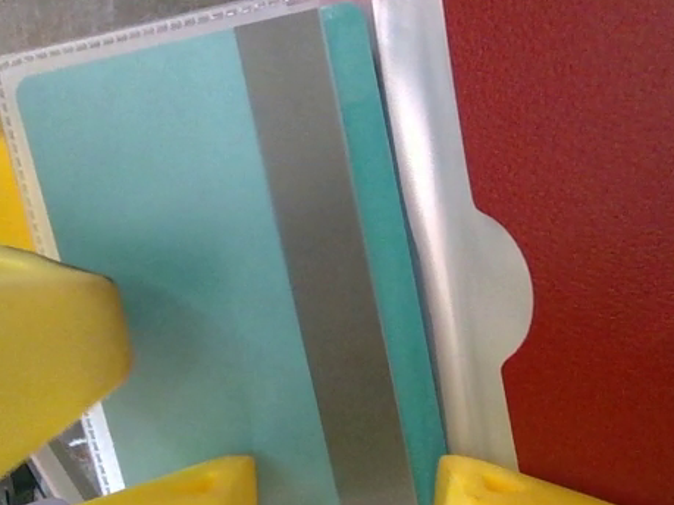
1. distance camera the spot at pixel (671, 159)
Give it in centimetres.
About 6.3 cm from the camera.
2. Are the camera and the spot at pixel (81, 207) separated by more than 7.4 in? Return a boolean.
false
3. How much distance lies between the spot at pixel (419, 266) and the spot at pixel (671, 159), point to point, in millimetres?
Looks like 38 mm.
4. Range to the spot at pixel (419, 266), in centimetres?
9.0 cm, roughly.
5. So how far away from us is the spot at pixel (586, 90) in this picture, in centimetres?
Its depth is about 6.8 cm.
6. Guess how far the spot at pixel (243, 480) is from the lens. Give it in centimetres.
Roughly 8.1 cm.
